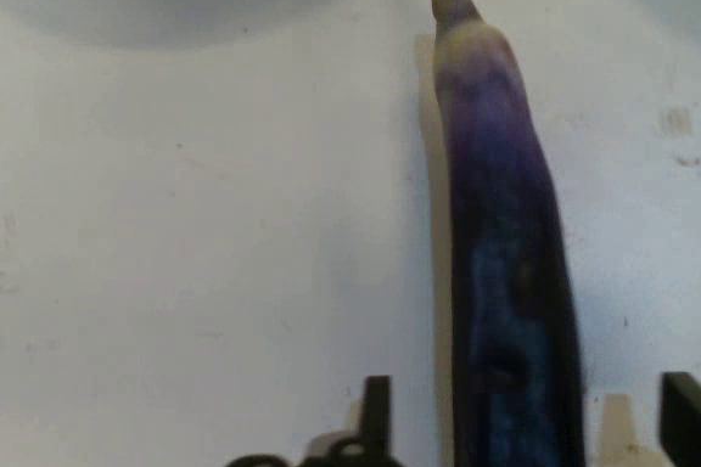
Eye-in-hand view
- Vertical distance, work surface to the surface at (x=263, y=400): 0 centimetres
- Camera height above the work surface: 24 centimetres
